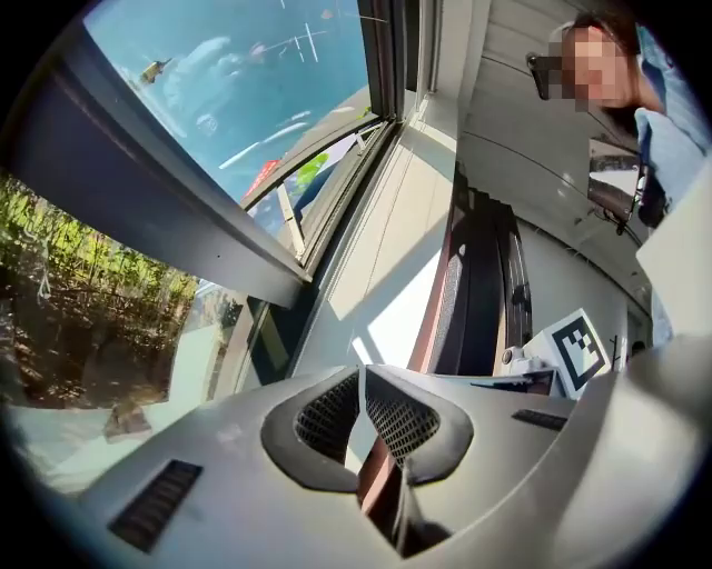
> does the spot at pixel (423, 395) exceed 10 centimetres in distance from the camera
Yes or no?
No
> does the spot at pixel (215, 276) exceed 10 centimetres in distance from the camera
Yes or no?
Yes
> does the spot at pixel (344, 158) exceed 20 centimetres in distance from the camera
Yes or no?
Yes
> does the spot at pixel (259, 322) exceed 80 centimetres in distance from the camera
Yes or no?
No
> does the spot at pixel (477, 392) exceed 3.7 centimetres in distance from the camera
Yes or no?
Yes
